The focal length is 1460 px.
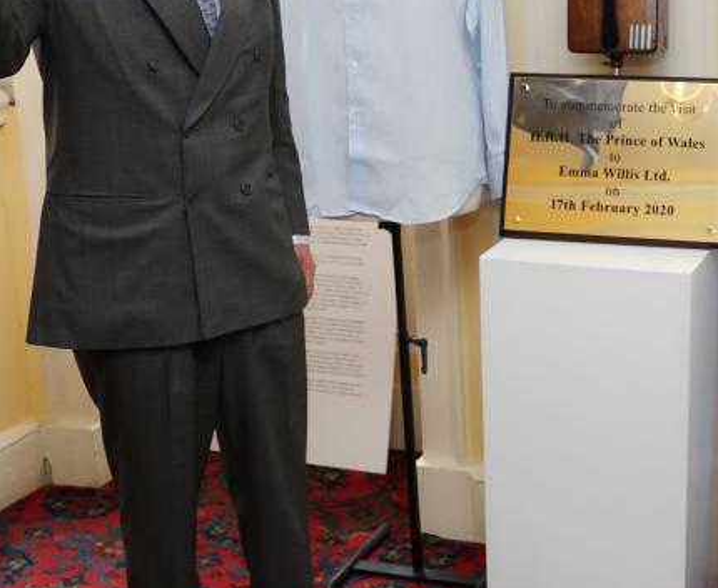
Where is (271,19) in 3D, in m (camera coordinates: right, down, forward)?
(-0.15, -0.47, 2.47)

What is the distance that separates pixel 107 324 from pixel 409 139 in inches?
31.2

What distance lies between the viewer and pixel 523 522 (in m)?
2.80

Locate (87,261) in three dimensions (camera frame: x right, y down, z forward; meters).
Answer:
(-0.43, -0.05, 2.32)

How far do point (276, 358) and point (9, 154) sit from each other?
1474 mm

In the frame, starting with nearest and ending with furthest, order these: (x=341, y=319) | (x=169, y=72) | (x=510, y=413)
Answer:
1. (x=169, y=72)
2. (x=510, y=413)
3. (x=341, y=319)

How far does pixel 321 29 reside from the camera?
2.85 m

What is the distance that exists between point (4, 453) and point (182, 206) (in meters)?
1.60

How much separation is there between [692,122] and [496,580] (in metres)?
0.95

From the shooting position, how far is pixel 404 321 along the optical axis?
3.06 meters

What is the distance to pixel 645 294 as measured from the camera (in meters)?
2.60

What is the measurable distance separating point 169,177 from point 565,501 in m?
1.00

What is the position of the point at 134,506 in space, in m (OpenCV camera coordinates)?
(-0.38, 0.35, 2.49)

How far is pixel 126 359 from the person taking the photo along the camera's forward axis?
2377 mm

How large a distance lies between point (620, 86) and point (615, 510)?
80cm

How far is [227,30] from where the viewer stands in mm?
2321

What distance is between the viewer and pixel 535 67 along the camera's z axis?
305cm

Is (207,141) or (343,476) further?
(343,476)

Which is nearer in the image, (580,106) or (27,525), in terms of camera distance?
(580,106)

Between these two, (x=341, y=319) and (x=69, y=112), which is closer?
(x=69, y=112)

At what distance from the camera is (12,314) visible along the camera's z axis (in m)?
3.78

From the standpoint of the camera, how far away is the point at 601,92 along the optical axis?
9.14ft

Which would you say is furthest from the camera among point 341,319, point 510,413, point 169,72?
point 341,319
